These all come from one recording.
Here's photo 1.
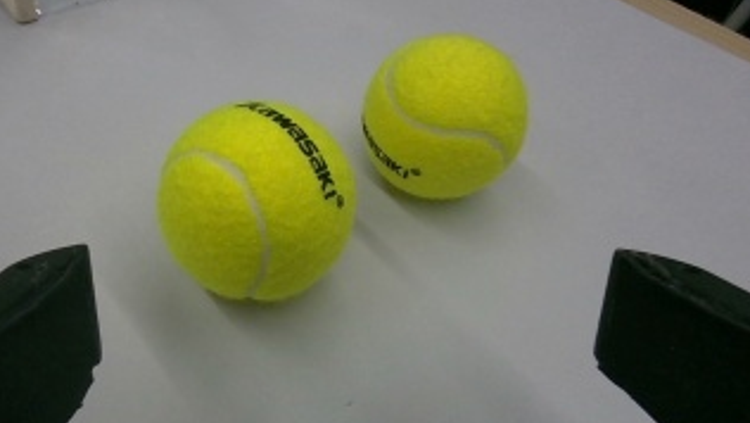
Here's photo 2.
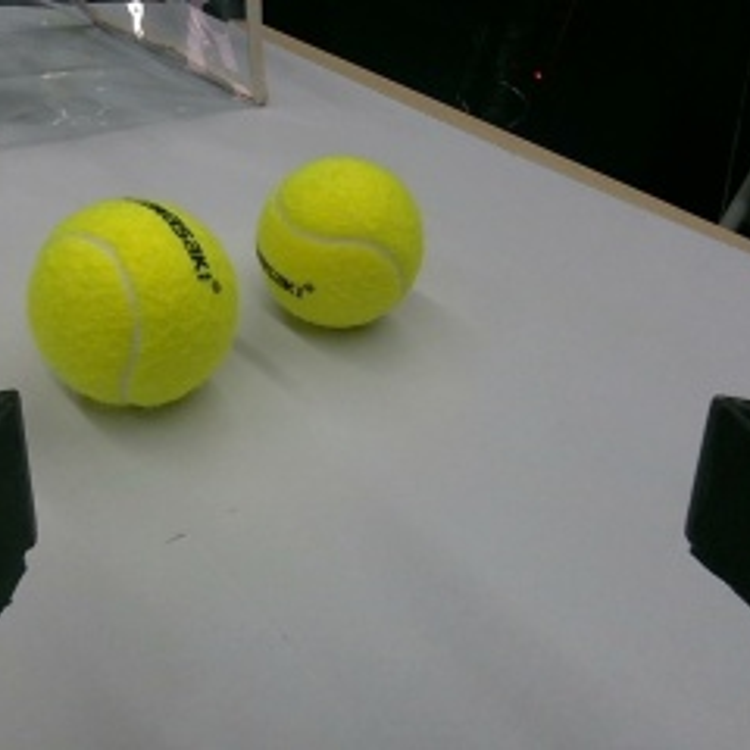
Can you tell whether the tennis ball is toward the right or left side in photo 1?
left
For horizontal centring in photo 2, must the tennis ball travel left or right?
right
